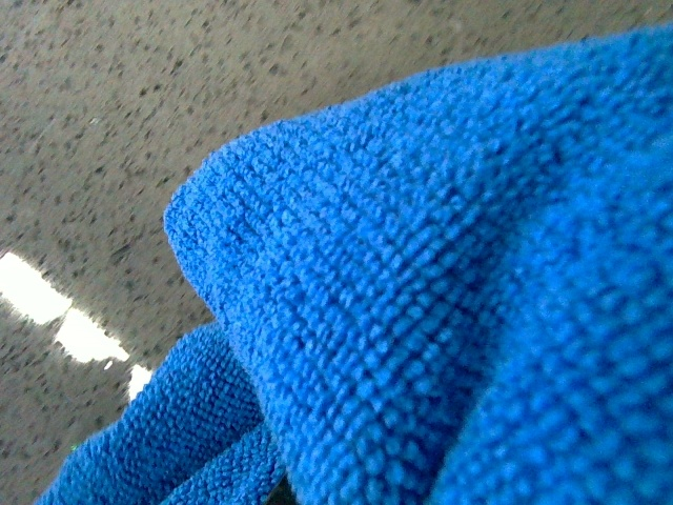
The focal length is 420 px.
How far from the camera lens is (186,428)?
89 millimetres

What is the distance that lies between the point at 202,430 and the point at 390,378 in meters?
0.06

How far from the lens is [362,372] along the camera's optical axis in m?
0.05

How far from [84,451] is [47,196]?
0.08 m

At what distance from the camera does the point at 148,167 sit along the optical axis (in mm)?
123

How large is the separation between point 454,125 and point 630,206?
2.5 cm

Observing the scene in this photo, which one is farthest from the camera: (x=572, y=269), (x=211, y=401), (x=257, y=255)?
(x=211, y=401)

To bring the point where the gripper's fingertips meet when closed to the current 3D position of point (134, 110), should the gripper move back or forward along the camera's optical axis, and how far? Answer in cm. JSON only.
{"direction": "forward", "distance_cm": 2.5}

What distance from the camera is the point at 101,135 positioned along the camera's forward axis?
0.13 m

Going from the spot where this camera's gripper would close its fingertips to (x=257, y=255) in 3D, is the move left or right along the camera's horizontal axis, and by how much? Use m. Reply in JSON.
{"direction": "left", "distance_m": 0.020}

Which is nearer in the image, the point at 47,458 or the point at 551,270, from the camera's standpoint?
the point at 551,270

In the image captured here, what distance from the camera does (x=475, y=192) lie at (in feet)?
0.17

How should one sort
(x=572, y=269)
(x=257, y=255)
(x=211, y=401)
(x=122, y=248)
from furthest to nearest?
1. (x=122, y=248)
2. (x=211, y=401)
3. (x=257, y=255)
4. (x=572, y=269)

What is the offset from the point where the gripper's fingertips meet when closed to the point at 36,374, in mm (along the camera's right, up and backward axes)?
(-99, -13, -26)

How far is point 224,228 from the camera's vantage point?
0.235ft

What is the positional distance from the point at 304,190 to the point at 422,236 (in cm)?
2.1

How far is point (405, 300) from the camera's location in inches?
2.06

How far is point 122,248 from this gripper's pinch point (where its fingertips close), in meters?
0.08

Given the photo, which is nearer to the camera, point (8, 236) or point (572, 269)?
point (572, 269)

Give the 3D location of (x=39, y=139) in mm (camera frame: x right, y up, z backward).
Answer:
(-94, 38, -131)

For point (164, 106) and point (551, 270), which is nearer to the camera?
point (551, 270)

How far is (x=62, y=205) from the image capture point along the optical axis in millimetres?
128

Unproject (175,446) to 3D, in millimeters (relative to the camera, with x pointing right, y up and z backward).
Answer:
(-34, -40, -88)

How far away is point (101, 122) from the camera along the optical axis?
5.03 inches

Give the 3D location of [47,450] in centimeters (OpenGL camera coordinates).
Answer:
(-8.6, -5.8, -12.4)

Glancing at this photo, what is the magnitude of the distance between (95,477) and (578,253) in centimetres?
9.9
